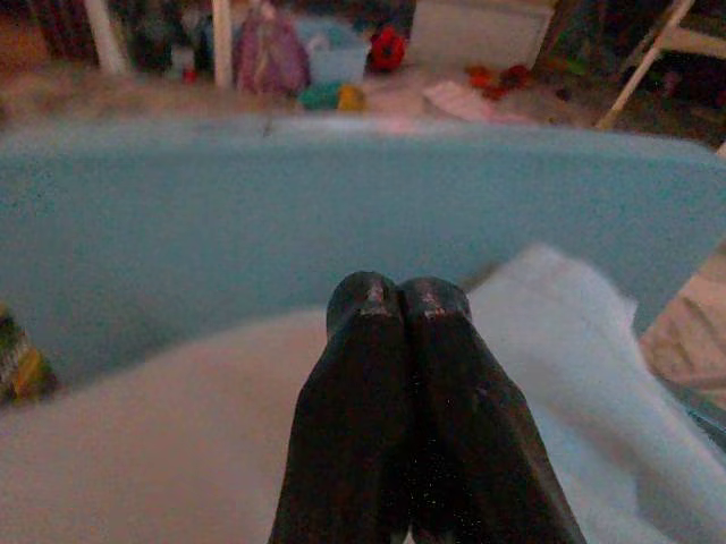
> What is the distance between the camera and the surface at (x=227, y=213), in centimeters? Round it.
It's roughly 20 centimeters from the lens.
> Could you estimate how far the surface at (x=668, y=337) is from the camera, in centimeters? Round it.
It's 107 centimeters away.
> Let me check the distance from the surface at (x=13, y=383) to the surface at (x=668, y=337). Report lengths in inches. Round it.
I get 51 inches.
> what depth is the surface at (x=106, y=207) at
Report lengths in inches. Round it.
Around 7 inches.
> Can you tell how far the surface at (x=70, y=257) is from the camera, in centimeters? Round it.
Roughly 20 centimeters from the viewpoint.
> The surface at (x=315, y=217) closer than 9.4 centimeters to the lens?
no
